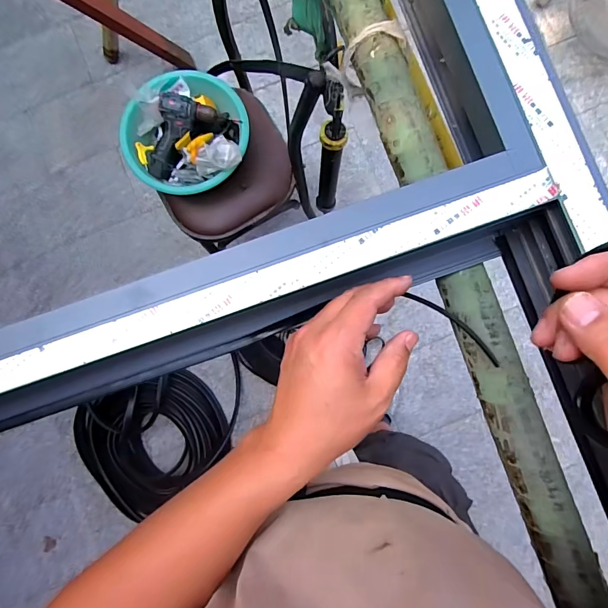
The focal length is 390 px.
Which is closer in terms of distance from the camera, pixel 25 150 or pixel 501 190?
pixel 501 190

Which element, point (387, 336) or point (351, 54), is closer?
point (351, 54)

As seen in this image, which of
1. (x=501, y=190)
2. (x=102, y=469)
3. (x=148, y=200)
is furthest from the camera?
(x=148, y=200)

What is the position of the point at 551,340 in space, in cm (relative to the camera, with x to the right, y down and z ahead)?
(15.1, 2.2, 23.6)

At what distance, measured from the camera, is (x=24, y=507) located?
4.528ft

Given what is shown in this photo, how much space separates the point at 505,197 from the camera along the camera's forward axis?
30.9 centimetres

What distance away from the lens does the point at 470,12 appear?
32.7 cm

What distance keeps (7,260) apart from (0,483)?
0.79 metres

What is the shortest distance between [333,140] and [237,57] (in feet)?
1.25

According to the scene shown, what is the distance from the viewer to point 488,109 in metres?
0.32

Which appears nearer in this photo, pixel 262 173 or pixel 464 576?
pixel 464 576

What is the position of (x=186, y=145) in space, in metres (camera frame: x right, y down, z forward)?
(-0.277, -0.374, 0.939)

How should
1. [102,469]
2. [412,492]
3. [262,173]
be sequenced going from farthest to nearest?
[102,469] > [262,173] > [412,492]

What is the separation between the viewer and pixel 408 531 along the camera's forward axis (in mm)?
309

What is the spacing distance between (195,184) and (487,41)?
31.78 inches

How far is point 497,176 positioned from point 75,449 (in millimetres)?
1601

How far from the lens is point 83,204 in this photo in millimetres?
1486

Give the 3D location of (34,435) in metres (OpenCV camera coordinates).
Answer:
(-0.955, 0.468, 1.407)

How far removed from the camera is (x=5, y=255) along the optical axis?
145.7cm

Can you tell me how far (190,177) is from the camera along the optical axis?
0.99 metres

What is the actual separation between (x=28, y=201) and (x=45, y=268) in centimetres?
26.2

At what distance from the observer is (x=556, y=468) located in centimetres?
36.2

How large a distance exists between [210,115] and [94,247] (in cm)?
80.1
